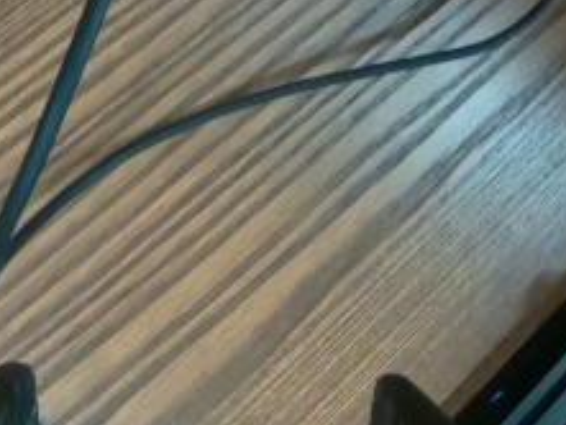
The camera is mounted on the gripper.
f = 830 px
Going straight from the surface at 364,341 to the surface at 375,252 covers 1.4 in.
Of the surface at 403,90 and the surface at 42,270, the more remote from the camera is the surface at 403,90.
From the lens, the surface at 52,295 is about 10.6 in away.
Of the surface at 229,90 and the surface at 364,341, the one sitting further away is the surface at 364,341.
